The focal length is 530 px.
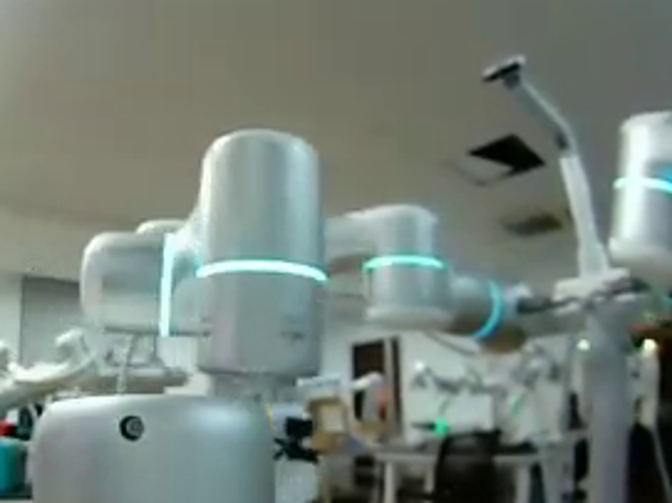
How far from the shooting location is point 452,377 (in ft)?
12.708

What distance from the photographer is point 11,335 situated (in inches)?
161.77

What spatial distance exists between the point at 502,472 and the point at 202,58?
266.9cm

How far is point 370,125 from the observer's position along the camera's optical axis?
3.075 m

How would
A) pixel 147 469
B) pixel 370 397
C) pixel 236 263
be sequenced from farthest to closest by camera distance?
pixel 370 397
pixel 236 263
pixel 147 469

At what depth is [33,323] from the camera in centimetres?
427.2

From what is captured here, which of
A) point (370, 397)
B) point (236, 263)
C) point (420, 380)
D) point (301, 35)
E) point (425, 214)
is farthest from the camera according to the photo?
point (370, 397)

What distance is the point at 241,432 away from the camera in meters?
0.083

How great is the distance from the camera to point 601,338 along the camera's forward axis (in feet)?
3.167

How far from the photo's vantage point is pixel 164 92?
8.440 ft

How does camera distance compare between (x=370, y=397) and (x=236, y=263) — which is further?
(x=370, y=397)

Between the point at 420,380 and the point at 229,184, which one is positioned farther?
the point at 420,380

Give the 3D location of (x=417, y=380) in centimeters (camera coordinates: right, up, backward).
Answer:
(60.7, -87.8, -364.3)

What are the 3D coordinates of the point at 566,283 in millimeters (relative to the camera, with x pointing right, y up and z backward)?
(470, -45, -986)

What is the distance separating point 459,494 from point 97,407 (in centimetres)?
290.6

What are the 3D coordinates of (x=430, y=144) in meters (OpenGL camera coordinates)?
(0.628, 0.681, -3.312)

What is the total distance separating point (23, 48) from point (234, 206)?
7.456 ft

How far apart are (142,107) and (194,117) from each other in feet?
1.007

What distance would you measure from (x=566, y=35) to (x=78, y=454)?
2737 mm

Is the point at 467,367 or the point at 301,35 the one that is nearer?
the point at 301,35

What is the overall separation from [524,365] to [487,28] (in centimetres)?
199.5

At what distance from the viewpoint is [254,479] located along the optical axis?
0.082 meters

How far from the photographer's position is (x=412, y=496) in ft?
9.979
